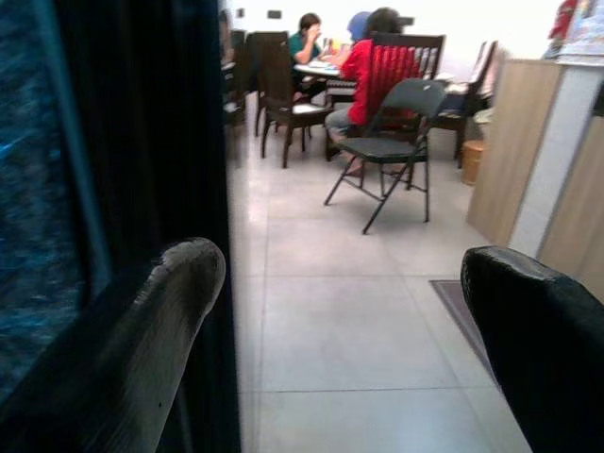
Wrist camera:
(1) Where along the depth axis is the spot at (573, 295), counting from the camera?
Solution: Approx. 6.8 cm.
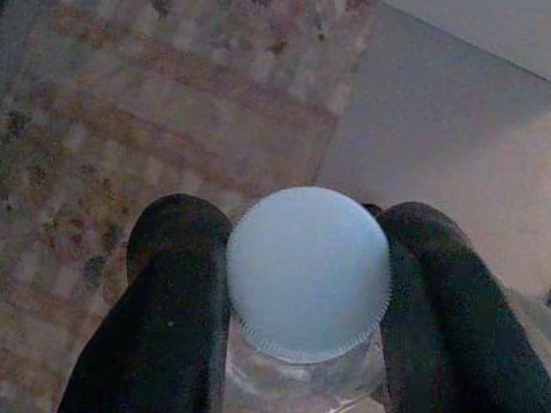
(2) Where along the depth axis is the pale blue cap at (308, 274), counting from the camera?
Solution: Approx. 8.7 cm.
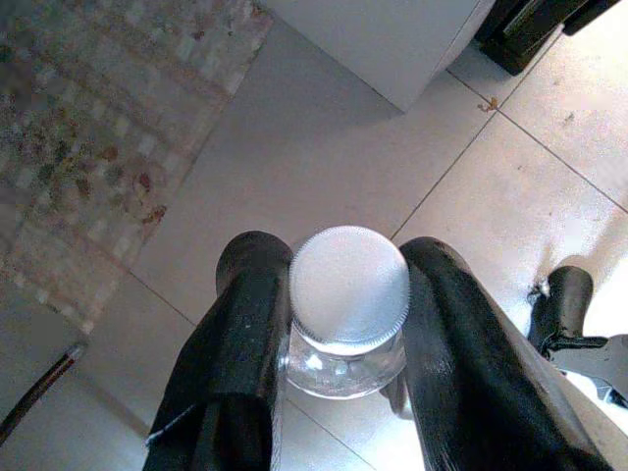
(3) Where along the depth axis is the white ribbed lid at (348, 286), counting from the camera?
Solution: Approx. 8.8 cm.
